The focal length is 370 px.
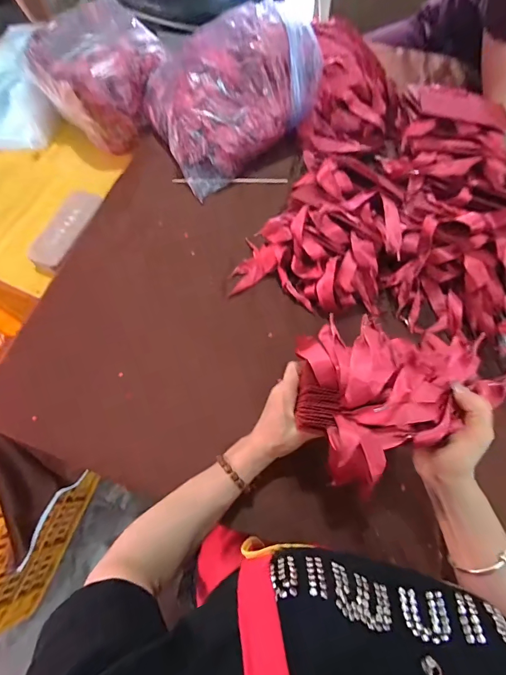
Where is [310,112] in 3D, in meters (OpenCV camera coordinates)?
(0.098, -0.382, 0.615)

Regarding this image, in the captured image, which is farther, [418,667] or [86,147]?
[86,147]

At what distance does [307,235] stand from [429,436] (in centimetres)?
29.6

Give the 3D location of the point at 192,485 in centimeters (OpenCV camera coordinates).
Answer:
(-6.6, 16.1, 40.1)

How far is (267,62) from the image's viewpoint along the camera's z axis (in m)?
0.543

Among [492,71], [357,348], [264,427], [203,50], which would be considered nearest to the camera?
[357,348]

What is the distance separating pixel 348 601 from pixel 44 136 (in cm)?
93.5

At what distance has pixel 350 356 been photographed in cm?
34.0

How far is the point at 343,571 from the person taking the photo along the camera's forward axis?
0.257 m

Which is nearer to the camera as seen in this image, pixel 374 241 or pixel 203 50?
pixel 374 241

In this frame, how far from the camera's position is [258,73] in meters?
0.553

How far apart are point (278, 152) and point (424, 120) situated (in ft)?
0.807

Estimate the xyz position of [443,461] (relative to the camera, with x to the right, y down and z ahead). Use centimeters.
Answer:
(17.6, 11.4, 34.2)

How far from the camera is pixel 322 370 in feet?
1.140

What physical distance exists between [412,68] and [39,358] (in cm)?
89.4

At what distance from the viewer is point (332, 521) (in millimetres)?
438

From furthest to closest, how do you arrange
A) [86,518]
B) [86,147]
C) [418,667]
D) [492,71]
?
1. [86,518]
2. [86,147]
3. [492,71]
4. [418,667]

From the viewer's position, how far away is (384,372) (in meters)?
0.330

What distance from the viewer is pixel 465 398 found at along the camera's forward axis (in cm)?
32.8

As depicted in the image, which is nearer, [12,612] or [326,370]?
[326,370]

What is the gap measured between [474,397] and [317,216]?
11.65 inches

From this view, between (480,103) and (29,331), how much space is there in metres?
0.786

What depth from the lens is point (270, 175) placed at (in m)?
0.654
